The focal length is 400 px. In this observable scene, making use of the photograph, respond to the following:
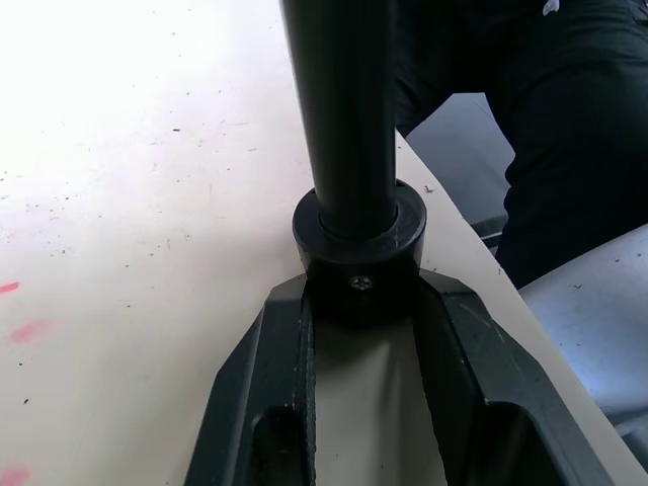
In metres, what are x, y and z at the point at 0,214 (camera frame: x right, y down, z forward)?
(-0.100, -0.009, 0.121)

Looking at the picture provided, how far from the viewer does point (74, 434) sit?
0.08 m

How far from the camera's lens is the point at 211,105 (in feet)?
0.50

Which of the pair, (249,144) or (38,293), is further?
(249,144)

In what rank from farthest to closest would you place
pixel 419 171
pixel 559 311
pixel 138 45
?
pixel 559 311, pixel 138 45, pixel 419 171

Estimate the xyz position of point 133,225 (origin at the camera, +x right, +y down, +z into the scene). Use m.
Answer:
(-0.056, -0.005, 0.116)

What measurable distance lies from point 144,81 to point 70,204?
0.07 m

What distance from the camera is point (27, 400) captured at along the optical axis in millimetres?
86

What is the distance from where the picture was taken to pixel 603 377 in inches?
7.75

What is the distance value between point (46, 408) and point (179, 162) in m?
0.08

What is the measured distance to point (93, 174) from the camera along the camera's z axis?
0.428 ft

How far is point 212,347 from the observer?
0.296ft

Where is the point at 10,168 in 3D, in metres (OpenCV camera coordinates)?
(-0.107, -0.025, 0.135)

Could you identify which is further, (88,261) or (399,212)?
(88,261)

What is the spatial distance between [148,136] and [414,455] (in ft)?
0.43

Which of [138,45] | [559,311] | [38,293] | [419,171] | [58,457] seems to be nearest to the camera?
[58,457]

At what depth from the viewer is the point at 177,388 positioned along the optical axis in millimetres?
85

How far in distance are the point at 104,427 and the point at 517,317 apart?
0.305 feet

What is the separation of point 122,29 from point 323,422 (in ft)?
0.67

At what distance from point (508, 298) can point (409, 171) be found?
0.05m

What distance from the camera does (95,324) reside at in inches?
3.79

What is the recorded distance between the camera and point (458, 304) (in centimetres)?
7.3

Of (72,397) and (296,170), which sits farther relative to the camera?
(296,170)
